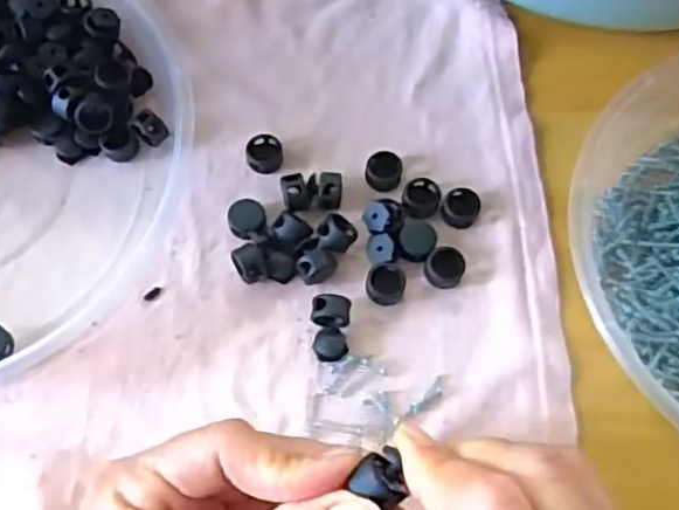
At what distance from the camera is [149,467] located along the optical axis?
229 mm

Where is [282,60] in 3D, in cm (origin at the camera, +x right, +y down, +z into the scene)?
(-2.9, -9.9, 37.5)

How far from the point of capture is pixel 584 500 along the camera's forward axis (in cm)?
20.0

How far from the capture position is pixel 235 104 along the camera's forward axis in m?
0.36

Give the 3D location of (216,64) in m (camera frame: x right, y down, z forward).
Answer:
(-0.062, -0.096, 0.370)

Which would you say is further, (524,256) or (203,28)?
(203,28)

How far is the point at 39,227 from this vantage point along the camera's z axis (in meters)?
0.34

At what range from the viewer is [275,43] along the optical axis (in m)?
0.38

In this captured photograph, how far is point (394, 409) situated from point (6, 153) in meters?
0.22

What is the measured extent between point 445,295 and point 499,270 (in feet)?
0.09

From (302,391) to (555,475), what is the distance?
0.14 meters

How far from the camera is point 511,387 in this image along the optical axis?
1.036ft

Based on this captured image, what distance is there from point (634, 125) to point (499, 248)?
0.271ft

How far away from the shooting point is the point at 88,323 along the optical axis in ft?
1.05

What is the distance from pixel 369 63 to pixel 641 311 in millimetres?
174

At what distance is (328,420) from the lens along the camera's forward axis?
307mm

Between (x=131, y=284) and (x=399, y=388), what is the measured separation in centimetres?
12.7

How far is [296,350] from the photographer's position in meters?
0.32

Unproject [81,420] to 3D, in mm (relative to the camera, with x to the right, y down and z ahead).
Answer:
(-107, 69, 303)

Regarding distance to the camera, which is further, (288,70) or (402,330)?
(288,70)

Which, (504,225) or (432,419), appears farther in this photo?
(504,225)
